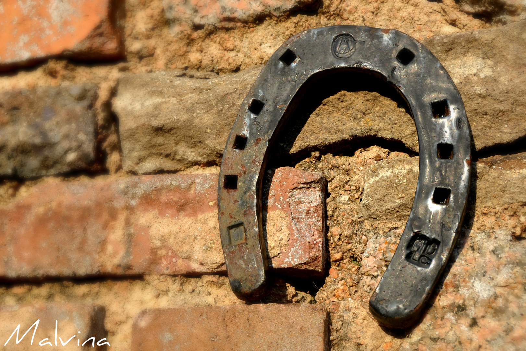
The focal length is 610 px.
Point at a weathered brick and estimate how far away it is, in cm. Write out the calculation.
Pixel: (177, 118)
Endpoints: (120, 136), (259, 72)
Apparent size = √((259 − 120)² + (136 − 72)²) = 153 px
True size ≈ 9.3 cm
Depth = focal length × true size ÷ apparent size = 610 × 9.3 ÷ 153 = 37.1 cm
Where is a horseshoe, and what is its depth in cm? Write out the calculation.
Pixel: (432, 175)
Endpoints: (314, 30), (403, 327)
Apparent size = √((403 − 314)² + (327 − 30)²) = 310 px
True size ≈ 16.2 cm
Depth = focal length × true size ÷ apparent size = 610 × 16.2 ÷ 310 = 31.9 cm
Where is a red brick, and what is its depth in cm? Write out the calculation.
Pixel: (232, 329)
Endpoints: (133, 330), (327, 327)
Apparent size = √((327 − 133)² + (330 − 327)²) = 194 px
True size ≈ 10.2 cm
Depth = focal length × true size ÷ apparent size = 610 × 10.2 ÷ 194 = 32.1 cm
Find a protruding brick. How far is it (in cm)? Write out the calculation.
Pixel: (295, 221)
Endpoints: (290, 167), (301, 274)
Apparent size = √((301 − 290)² + (274 − 167)²) = 108 px
True size ≈ 5.9 cm
Depth = focal length × true size ÷ apparent size = 610 × 5.9 ÷ 108 = 33.3 cm
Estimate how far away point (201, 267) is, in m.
0.35
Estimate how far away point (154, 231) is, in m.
0.36
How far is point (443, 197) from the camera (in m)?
0.31
